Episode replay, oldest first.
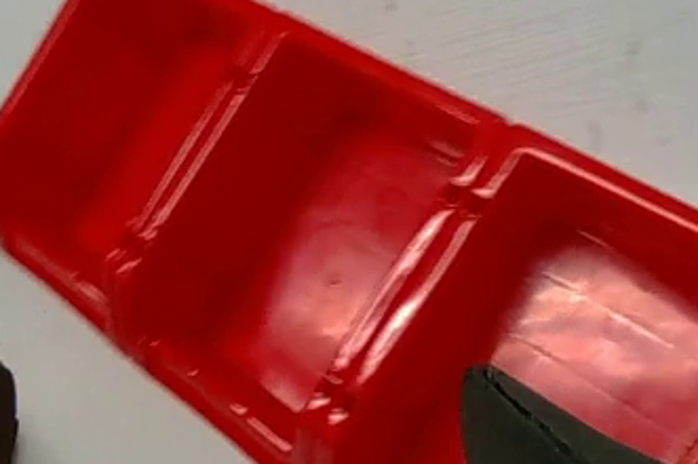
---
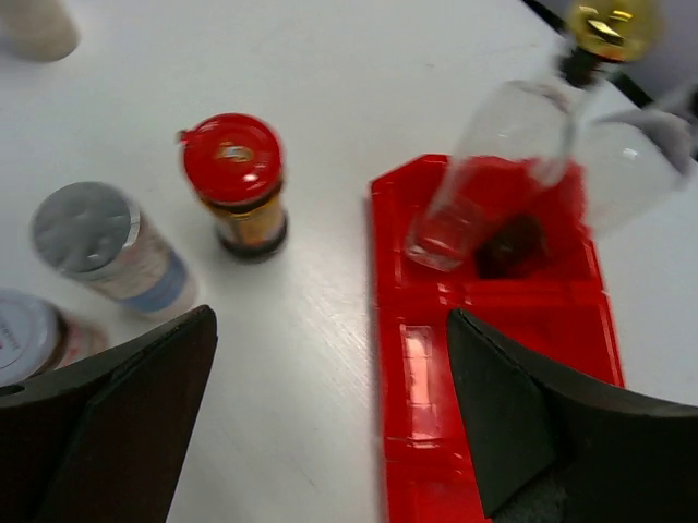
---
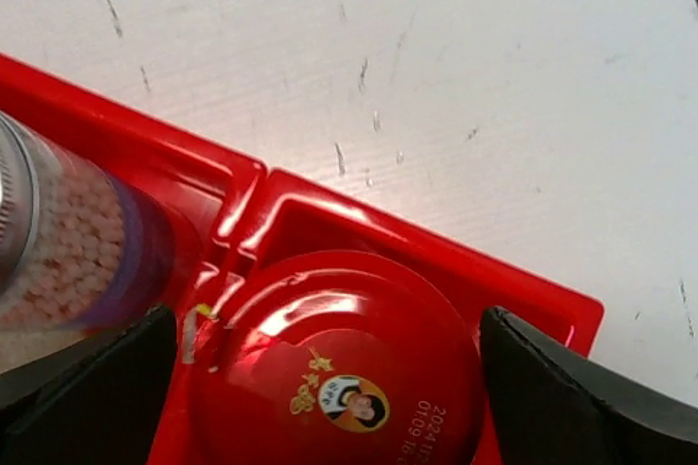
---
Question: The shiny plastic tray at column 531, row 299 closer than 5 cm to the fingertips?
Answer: Nope

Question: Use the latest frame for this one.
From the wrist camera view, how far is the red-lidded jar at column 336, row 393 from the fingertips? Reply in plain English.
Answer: Straight-line range from the fingertips to the red-lidded jar at column 336, row 393: 3.1 cm.

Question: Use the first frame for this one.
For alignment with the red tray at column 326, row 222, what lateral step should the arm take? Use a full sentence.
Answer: The lateral shift required before the jaws line up with the red tray at column 326, row 222 is 3.2 cm to the right.

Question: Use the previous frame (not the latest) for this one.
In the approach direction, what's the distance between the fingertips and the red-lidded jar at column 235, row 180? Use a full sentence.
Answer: The forward distance from the fingertips along the approach axis to the red-lidded jar at column 235, row 180 is 13.2 cm.

